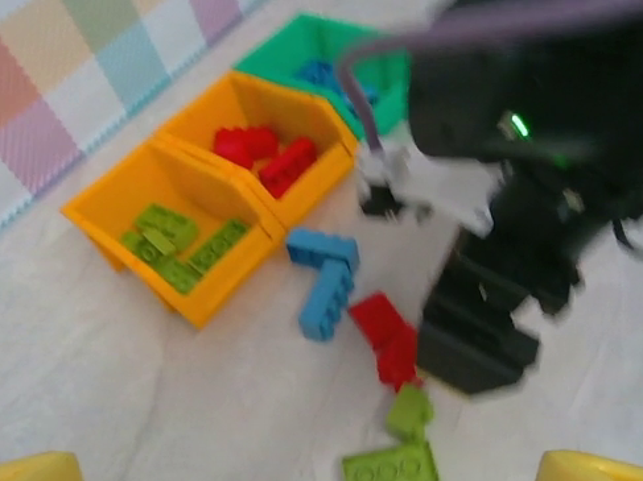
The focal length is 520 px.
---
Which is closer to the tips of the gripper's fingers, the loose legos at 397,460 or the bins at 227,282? loose legos
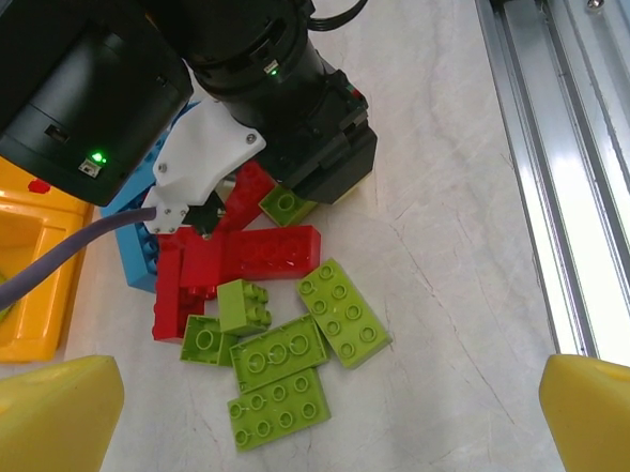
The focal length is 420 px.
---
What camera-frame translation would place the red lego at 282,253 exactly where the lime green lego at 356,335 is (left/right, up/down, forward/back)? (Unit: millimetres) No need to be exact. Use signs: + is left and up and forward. (-48, -47, -35)
